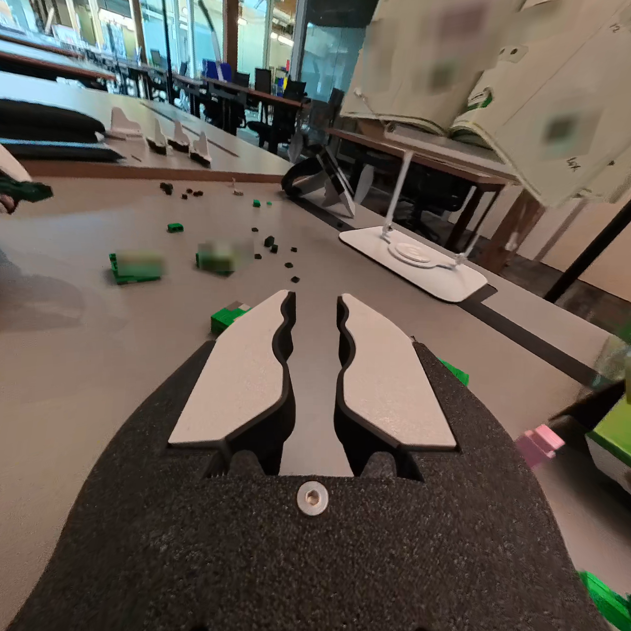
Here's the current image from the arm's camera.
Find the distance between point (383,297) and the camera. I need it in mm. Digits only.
333
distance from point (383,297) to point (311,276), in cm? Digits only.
9.4
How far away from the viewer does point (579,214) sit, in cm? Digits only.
270.6
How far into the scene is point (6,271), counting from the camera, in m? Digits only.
0.231
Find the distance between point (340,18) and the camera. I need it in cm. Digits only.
402.9
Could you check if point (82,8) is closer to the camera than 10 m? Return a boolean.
True
